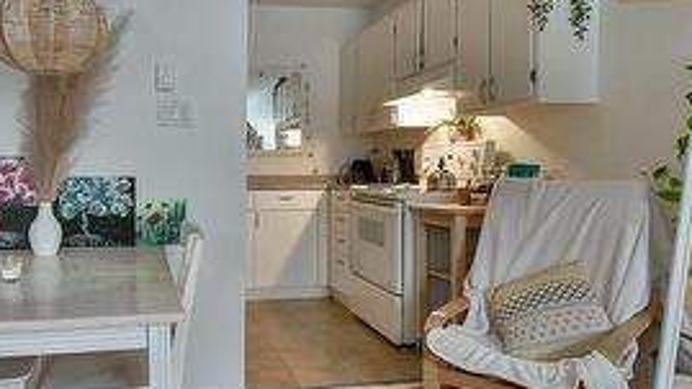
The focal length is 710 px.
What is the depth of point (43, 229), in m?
2.557
